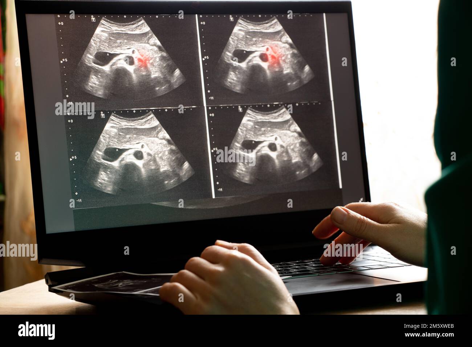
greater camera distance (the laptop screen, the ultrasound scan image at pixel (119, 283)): The laptop screen.
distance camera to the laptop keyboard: 62.9 centimeters.
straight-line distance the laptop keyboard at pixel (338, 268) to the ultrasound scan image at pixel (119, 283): 20.7 centimeters.
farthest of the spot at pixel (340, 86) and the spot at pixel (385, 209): The spot at pixel (340, 86).
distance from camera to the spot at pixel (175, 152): 70.2 centimeters.
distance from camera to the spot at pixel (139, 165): 69.3 centimeters.
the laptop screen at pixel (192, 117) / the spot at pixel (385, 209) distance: 22.6 centimeters.
